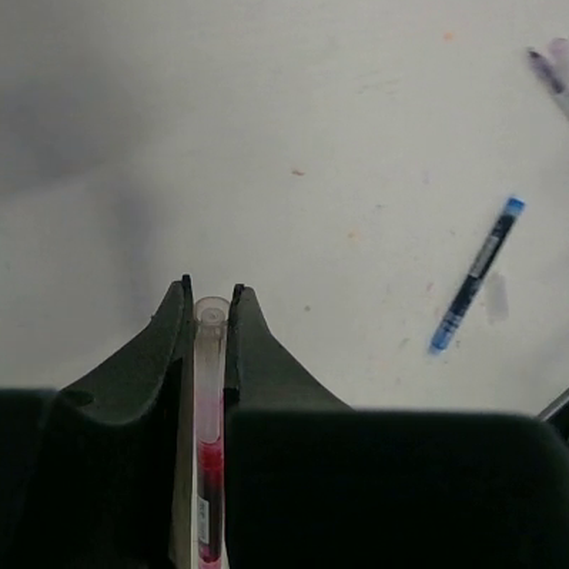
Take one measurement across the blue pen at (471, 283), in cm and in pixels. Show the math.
True span ≈ 11.8 cm
Endpoints: (433, 353), (518, 199)
Span in pixels = √((518 - 433)² + (353 - 199)²) = 176 px
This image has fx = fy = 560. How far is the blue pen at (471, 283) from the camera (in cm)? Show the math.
Distance from the camera = focal length · true span / span in pixels = 560 · 11.8 / 176 = 37.5 cm
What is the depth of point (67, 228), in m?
0.193
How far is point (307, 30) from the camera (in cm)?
22.2
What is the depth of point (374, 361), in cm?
34.2
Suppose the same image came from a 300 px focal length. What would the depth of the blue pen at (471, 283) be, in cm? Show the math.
Distance from the camera = focal length · true span / span in pixels = 300 · 11.8 / 176 = 20.1 cm
